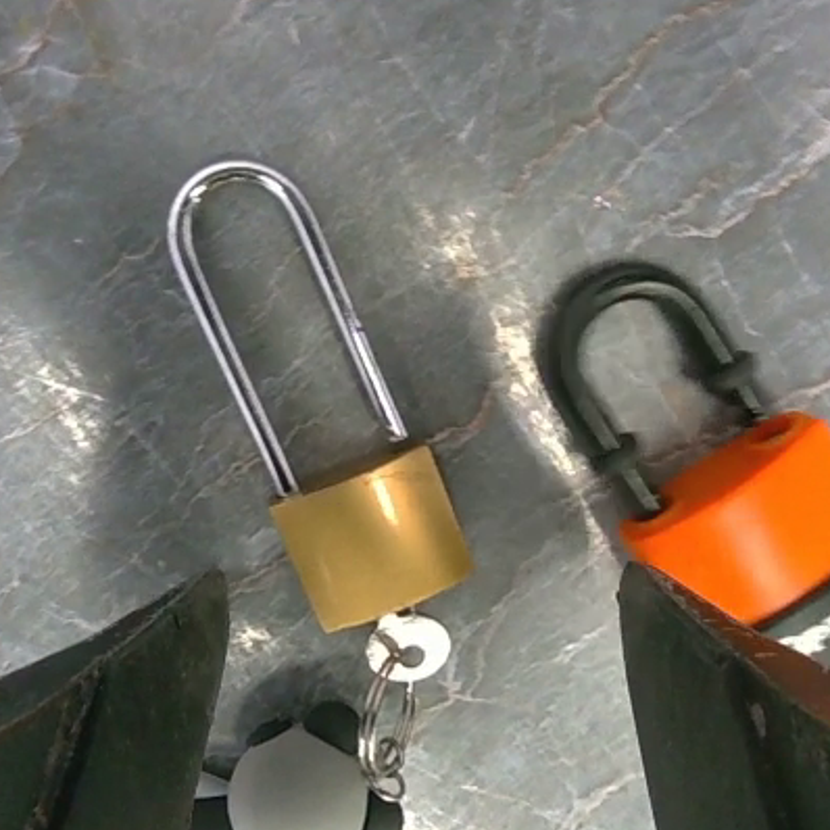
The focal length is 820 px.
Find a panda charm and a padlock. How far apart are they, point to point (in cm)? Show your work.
Panda charm: pixel (297, 808), depth: about 14.7 cm
Padlock: pixel (374, 543), depth: about 14.2 cm
Difference across the image: about 5.0 cm
Depth difference = 14.7 - 14.2 = 0.5 cm
Total distance = sqrt(difference across the image^2 + depth difference^2) = sqrt(5.0^2 + 0.5^2) = 5.0 cm
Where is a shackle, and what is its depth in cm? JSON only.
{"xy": [236, 172], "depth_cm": 12.9}
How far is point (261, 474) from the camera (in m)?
0.147
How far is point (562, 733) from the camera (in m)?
0.176
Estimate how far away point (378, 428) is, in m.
0.147
